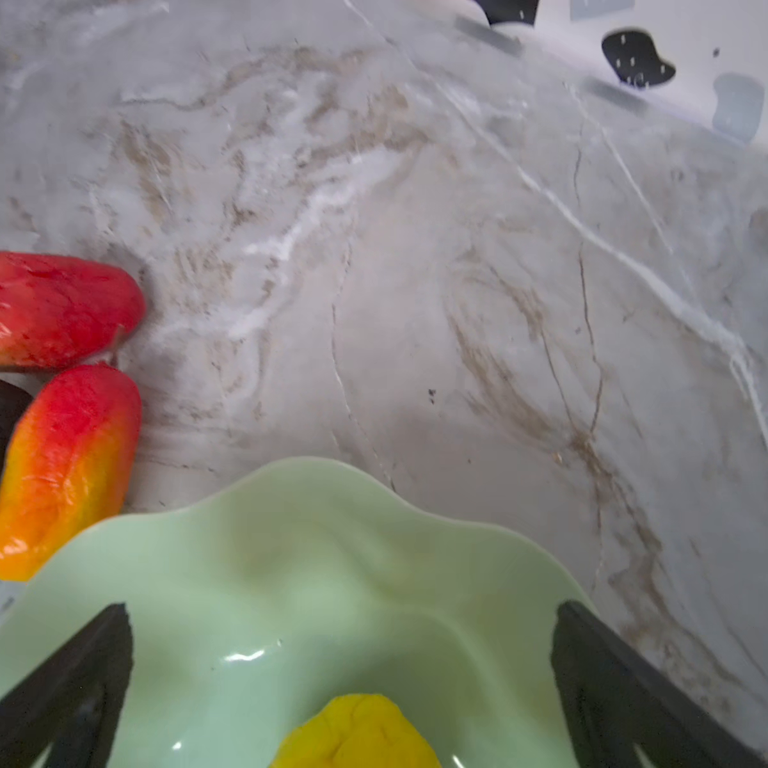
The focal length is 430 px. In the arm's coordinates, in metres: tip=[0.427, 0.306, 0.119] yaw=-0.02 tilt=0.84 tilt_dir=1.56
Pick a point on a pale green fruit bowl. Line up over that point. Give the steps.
Pale green fruit bowl: at (299, 590)
Where the gripper would land: (342, 596)
Offset right in the picture: about -0.016 m
Offset up in the picture: about 0.002 m
Picture right, in the arm's axes = (cos(yaw), sin(yaw)) = (cos(-0.02), sin(-0.02)) = (1.000, -0.020)
Picture up, in the arm's axes = (-sin(yaw), cos(yaw)) = (0.020, 1.000)
Move = offset right * picture right + offset up * picture up = -0.016 * (1.000, -0.020) + 0.002 * (0.020, 1.000) = (-0.016, 0.002) m
Goal = tip + move = (0.427, 0.306) + (-0.016, 0.002) = (0.411, 0.308) m
Length of the move = sqrt((-0.016)^2 + 0.002^2) = 0.016 m
Already lined up (within 0.02 m)? 0.016 < 0.02, so yes
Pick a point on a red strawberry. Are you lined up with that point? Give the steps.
Red strawberry: at (31, 310)
Where the gripper would land: (342, 596)
Offset right in the picture: about -0.129 m
Offset up in the picture: about 0.102 m
Picture right, in the arm's axes = (cos(yaw), sin(yaw)) = (cos(-0.02), sin(-0.02)) = (1.000, -0.020)
Picture up, in the arm's axes = (-sin(yaw), cos(yaw)) = (0.020, 1.000)
Move = offset right * picture right + offset up * picture up = -0.129 * (1.000, -0.020) + 0.102 * (0.020, 1.000) = (-0.127, 0.105) m
Goal = tip + move = (0.427, 0.306) + (-0.127, 0.105) = (0.300, 0.411) m
Length of the move = sqrt((-0.127)^2 + 0.105^2) = 0.165 m
Lined up (within 0.02 m)? 0.165 >= 0.02, so no
